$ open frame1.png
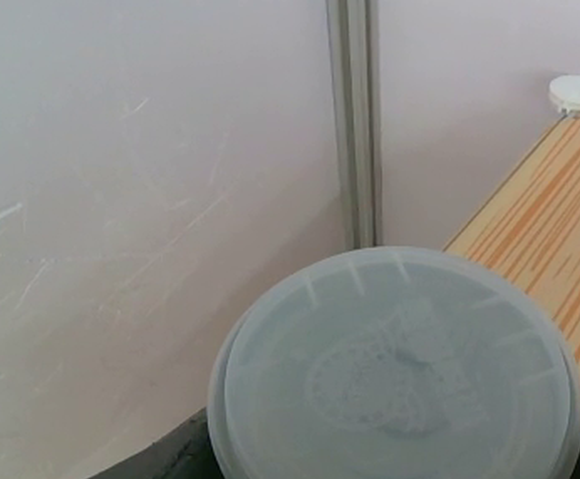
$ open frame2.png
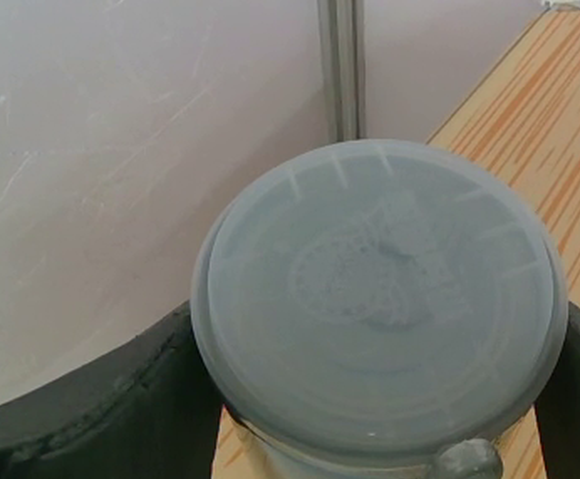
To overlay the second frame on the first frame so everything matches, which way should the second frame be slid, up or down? down
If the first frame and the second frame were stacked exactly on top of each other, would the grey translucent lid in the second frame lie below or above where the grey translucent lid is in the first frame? above
